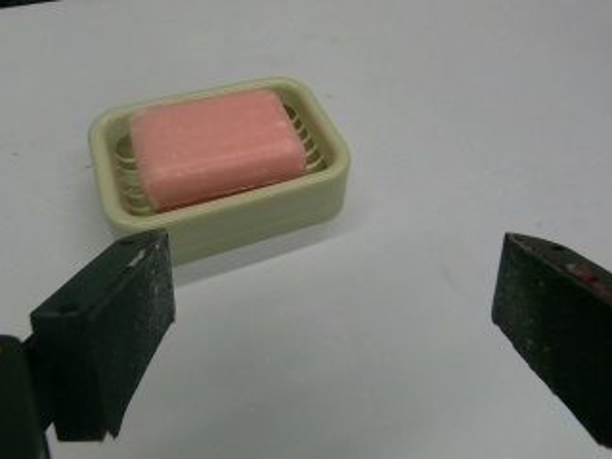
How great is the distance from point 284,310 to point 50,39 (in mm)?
271

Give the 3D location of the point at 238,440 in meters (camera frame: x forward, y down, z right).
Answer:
(0.161, 0.083, -0.027)

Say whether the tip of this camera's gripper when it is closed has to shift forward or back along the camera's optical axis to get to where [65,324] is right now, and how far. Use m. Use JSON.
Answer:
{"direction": "back", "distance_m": 0.053}

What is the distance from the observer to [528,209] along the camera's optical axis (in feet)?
0.804

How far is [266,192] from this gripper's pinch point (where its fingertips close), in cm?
8.5

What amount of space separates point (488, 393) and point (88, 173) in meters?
0.231

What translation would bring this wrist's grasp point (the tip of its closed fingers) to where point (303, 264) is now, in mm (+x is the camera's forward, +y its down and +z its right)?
(95, 10, -8)

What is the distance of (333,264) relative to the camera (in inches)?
8.29

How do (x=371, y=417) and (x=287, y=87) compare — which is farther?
(x=287, y=87)

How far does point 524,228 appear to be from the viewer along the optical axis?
0.236 metres

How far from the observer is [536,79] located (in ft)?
1.059

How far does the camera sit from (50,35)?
0.298 meters

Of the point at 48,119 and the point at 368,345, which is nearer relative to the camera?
the point at 368,345

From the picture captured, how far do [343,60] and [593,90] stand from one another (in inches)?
7.63

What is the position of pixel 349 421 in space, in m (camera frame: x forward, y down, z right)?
(0.169, 0.078, 0.017)

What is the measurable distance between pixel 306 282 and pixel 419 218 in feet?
0.249

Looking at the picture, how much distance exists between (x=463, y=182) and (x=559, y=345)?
0.614 feet

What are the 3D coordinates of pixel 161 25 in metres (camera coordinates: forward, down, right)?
(0.318, -0.159, -0.112)

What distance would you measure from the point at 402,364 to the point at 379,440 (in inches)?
1.33

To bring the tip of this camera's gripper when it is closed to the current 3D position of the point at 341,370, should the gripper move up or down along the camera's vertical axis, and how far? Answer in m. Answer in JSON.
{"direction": "down", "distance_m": 0.054}

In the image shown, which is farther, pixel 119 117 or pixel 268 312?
pixel 119 117

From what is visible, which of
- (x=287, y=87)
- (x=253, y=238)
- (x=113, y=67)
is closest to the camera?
(x=253, y=238)

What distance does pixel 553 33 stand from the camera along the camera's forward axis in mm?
365

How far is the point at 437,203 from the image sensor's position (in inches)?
9.47

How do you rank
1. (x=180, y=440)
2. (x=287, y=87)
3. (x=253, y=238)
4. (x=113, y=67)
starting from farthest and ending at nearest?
(x=113, y=67), (x=287, y=87), (x=253, y=238), (x=180, y=440)

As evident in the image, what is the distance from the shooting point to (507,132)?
283mm

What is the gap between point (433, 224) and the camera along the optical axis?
231mm
